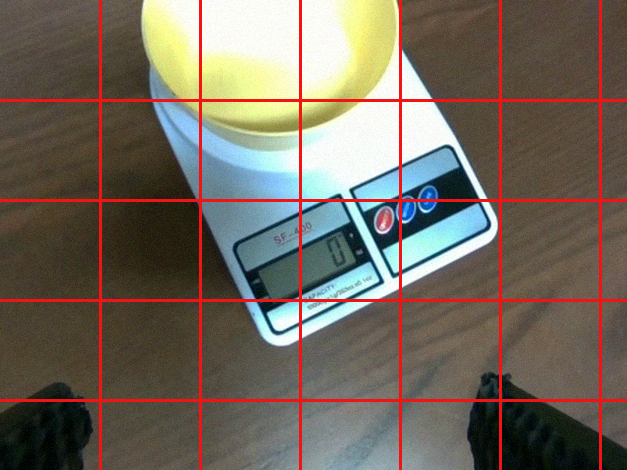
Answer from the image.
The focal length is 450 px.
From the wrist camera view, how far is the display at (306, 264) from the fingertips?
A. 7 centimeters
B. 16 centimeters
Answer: B.
